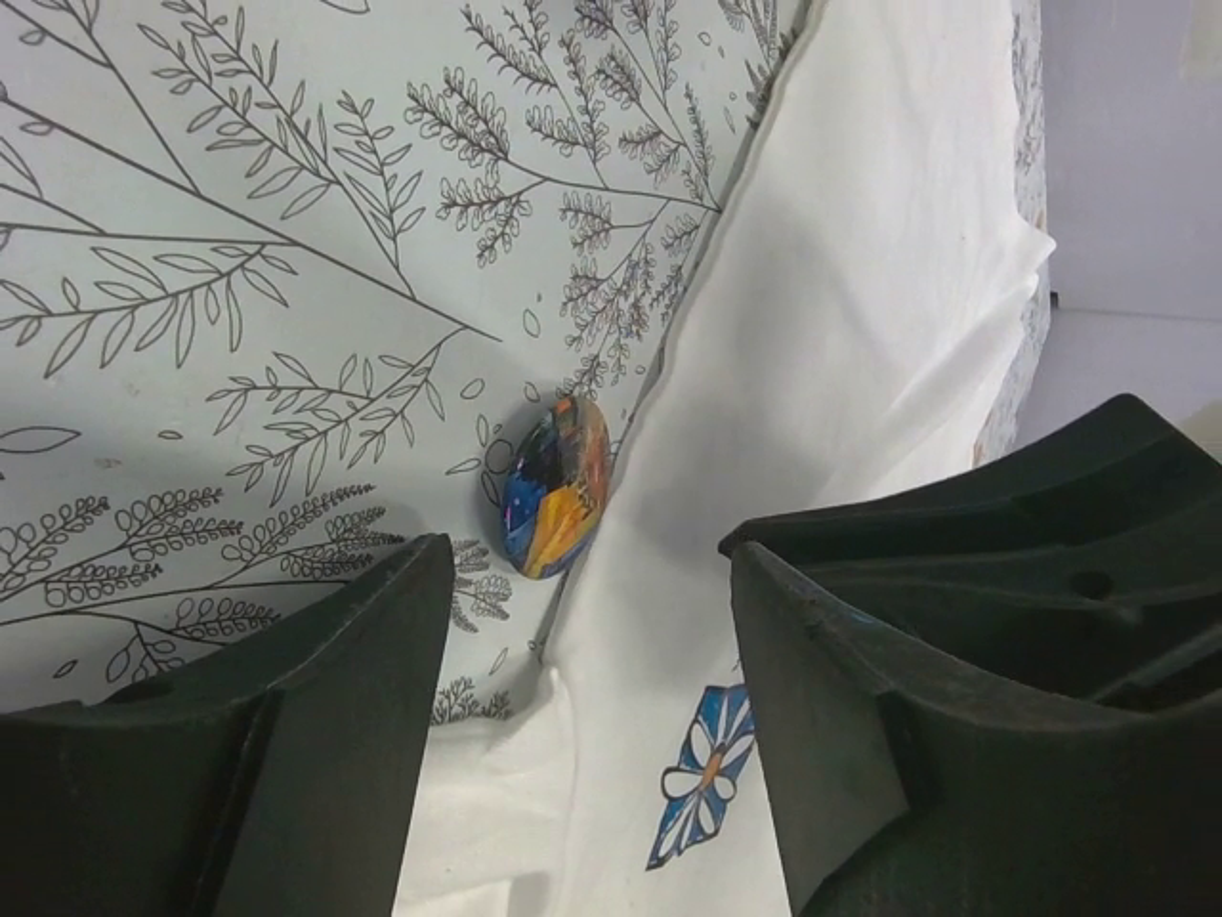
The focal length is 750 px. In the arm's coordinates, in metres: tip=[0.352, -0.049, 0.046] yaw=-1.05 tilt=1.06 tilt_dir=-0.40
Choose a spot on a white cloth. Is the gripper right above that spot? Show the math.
White cloth: pixel (846, 339)
Going straight down, the gripper lands at: (513, 532)
Gap right in the picture: about 0.204 m
Gap up in the picture: about 0.016 m
Picture right, in the arm's axes = (cos(yaw), sin(yaw)) = (cos(-1.05), sin(-1.05)) = (0.498, -0.867)
Picture up, in the arm's axes = (-sin(yaw), cos(yaw)) = (0.867, 0.498)
Move = gap right * picture right + gap up * picture up = 0.204 * (0.498, -0.867) + 0.016 * (0.867, 0.498) = (0.115, -0.169) m
Goal = tip + move = (0.352, -0.049) + (0.115, -0.169) = (0.467, -0.218) m
Distance to move = sqrt(0.115^2 + (-0.169)^2) = 0.204 m
Lined up (within 0.02 m)? 0.204 >= 0.02, so no
